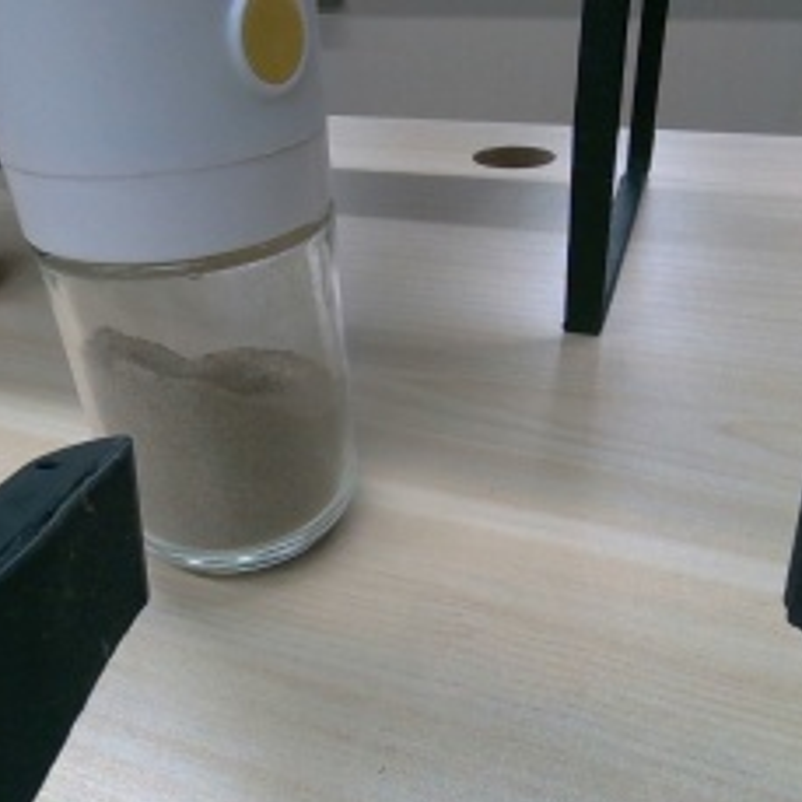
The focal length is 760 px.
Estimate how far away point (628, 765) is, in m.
0.173
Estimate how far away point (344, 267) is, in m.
0.423
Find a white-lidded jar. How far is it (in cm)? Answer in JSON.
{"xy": [148, 96], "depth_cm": 14.9}
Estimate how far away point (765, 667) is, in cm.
19.4
